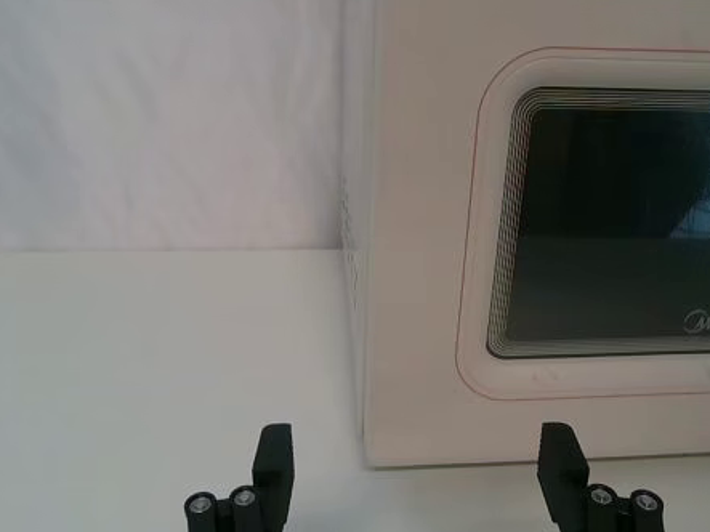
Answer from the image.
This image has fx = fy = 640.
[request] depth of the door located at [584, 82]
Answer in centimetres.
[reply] ~23.2 cm.
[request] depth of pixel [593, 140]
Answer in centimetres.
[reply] ~24.8 cm.
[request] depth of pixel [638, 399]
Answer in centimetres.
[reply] ~30.3 cm.
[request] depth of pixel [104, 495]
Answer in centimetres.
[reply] ~31.5 cm.
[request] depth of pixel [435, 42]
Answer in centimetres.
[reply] ~22.1 cm.
